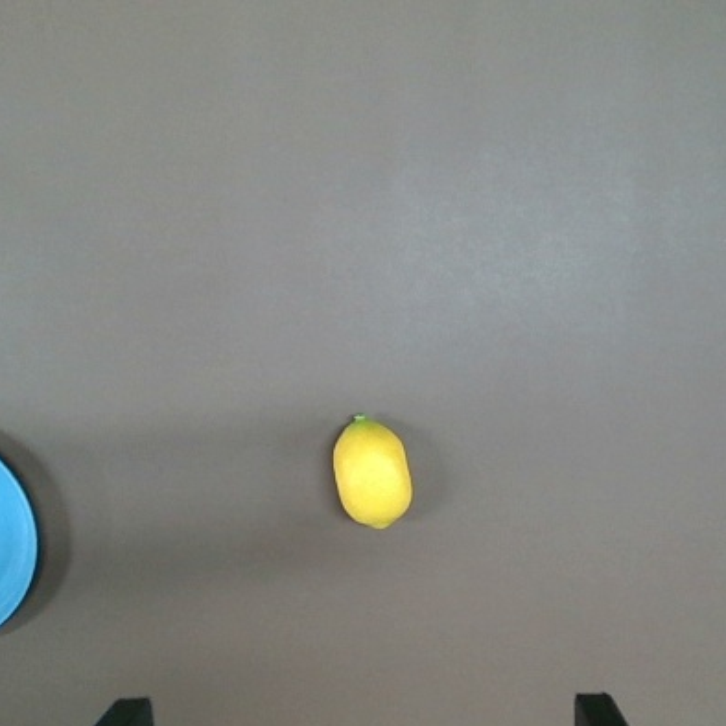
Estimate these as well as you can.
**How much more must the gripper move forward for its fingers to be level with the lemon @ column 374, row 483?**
About 0.388 metres.

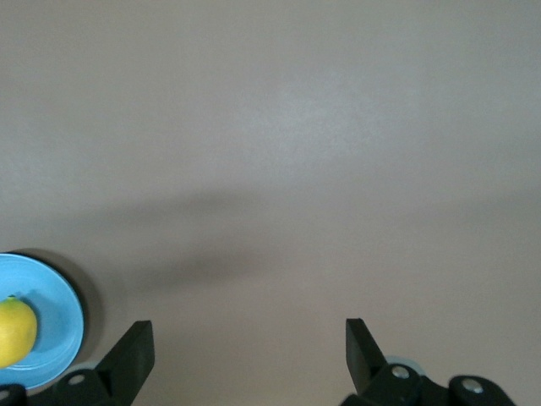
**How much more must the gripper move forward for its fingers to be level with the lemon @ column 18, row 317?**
About 0.261 metres.

